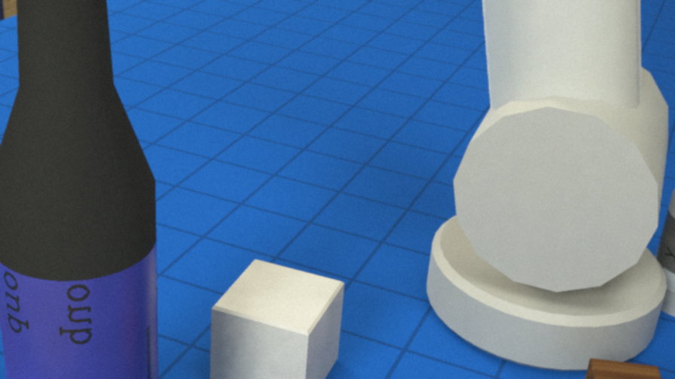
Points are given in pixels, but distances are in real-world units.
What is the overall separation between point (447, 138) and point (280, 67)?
19.4 centimetres

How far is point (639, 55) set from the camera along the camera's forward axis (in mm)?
481

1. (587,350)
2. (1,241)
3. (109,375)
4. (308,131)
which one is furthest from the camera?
(308,131)

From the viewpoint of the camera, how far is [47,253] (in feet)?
1.10

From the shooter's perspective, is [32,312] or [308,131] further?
[308,131]

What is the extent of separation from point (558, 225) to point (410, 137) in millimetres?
293

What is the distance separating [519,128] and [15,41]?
0.58m

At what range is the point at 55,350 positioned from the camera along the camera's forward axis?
354 mm

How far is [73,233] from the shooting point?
0.33 metres

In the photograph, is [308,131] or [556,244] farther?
[308,131]

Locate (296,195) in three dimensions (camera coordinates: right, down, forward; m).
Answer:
(-0.028, 0.004, 0.657)

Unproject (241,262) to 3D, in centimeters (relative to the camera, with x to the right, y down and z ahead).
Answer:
(-5.7, 4.3, 57.7)

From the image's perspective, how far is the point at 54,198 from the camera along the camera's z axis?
32.8cm

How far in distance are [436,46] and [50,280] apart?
0.68 meters

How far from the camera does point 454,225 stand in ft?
1.85

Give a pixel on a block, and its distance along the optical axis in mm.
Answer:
[276, 325], 441 mm

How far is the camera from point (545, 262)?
1.594 ft

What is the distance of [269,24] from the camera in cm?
98.7
